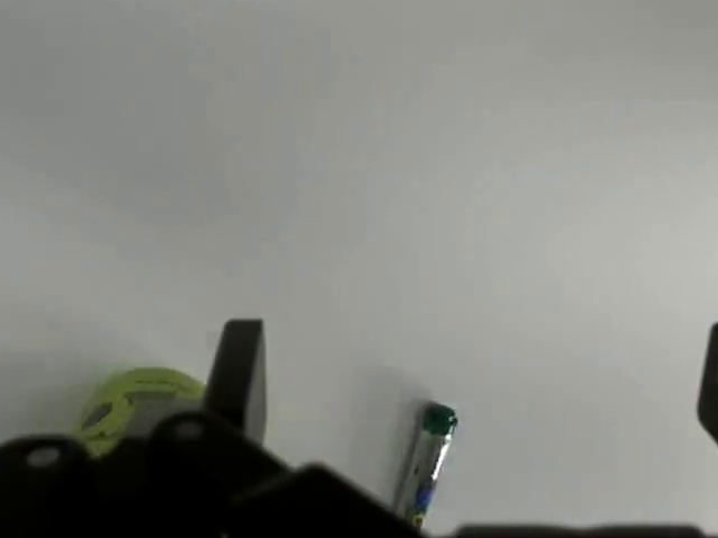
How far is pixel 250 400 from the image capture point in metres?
0.131

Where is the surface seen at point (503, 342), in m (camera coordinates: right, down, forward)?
(0.084, 0.043, 0.483)

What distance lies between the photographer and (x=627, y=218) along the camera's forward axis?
0.471m

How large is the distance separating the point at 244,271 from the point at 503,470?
0.669 ft

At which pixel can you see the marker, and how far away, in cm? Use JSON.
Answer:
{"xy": [427, 461], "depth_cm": 48.5}

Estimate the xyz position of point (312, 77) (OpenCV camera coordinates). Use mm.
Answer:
(-24, -100, 423)

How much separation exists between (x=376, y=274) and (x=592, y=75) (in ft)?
0.524

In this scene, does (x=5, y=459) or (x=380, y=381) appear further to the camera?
(x=380, y=381)

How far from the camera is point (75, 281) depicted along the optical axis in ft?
1.429

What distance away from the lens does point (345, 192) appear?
0.443 metres

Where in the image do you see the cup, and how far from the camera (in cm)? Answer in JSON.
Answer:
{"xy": [119, 397], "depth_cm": 42.1}

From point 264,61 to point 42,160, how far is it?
12.5 cm

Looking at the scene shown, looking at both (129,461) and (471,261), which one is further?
(471,261)

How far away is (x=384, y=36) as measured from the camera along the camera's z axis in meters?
0.422

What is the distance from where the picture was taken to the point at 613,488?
52.3 cm

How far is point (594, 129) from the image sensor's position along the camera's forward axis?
45.4 cm

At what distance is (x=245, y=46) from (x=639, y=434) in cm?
33.2

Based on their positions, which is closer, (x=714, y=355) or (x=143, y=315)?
(x=714, y=355)

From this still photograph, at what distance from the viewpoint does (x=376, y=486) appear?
1.635 ft
